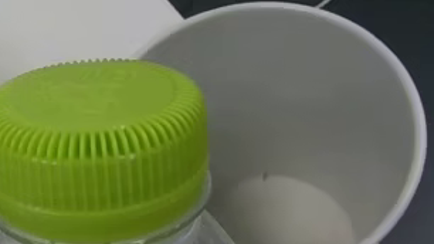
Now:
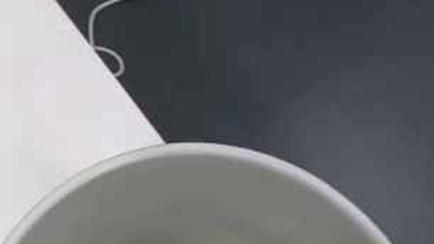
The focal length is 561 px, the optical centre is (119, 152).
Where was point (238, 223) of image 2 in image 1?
[293, 101]
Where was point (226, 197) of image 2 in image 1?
[279, 64]
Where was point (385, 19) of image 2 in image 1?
out of view
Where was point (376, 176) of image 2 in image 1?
out of view
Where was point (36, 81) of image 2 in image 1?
hidden
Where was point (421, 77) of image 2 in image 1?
out of view
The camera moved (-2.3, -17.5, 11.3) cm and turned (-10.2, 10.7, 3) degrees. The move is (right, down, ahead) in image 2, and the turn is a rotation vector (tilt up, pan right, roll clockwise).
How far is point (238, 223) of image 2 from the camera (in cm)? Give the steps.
In image 1: (293, 101)
Lens distortion: small
With the camera's turn undone = (293, 101) rotated by (10.2, -10.7, -3) degrees = (181, -5)
Disparity in y = -5 - 223 = -228 px
Pixels from centre = -5 - 152 = -157 px
Depth = (focal length × move down - pixels from centre × move ahead) / disparity = (561 × (-17.5) - (-157) × 11.3) / (-228) = (-9817.5 - (-1774.1)) / (-228) = -8043.4 / (-228) = 35.3 cm
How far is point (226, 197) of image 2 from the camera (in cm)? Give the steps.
In image 1: (279, 64)
Lens distortion: small
With the camera's turn undone = (279, 64) rotated by (10.2, -10.7, -3) degrees = (167, -43)
Disparity in y = -43 - 197 = -240 px
Pixels from centre = -43 - 152 = -195 px
Depth = (focal length × move down - pixels from centre × move ahead) / disparity = (561 × (-17.5) - (-195) × 11.3) / (-240) = (-9817.5 - (-2203.5)) / (-240) = -7614 / (-240) = 31.7 cm
